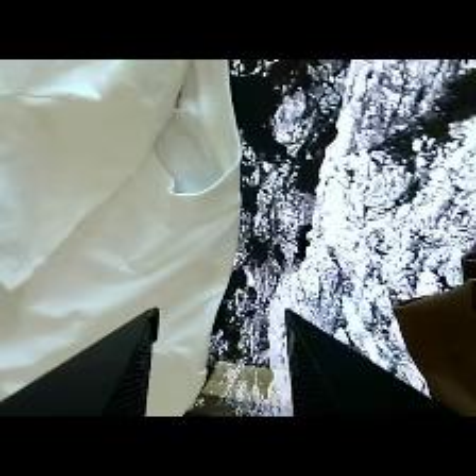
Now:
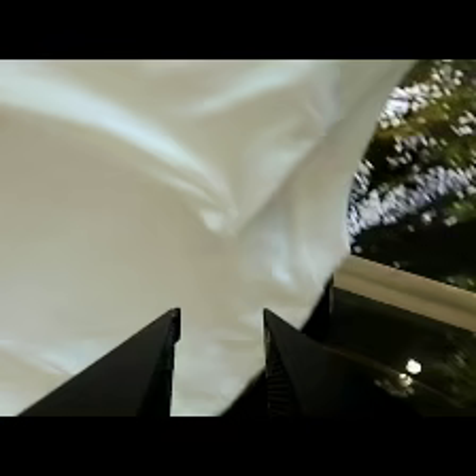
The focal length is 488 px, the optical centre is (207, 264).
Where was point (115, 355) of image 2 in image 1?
on the gripper
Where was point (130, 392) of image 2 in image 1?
on the gripper
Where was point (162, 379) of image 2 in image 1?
on the gripper
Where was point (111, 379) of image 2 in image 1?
on the gripper
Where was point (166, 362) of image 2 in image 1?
on the gripper
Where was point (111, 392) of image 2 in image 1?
on the gripper
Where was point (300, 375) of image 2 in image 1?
on the gripper
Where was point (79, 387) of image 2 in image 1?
on the gripper
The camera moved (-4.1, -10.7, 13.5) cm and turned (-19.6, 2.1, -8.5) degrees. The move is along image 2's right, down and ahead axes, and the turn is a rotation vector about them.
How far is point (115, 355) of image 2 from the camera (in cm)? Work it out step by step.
In image 1: it moves with the camera, so can't triangulate
Depth by eye ≈ 13.7 cm
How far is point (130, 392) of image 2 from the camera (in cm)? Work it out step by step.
In image 1: it moves with the camera, so can't triangulate
Depth by eye ≈ 12.7 cm
